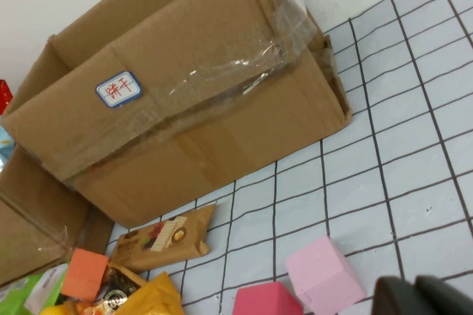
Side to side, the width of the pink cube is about 4.2 cm.
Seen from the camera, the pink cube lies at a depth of 34.3 cm.
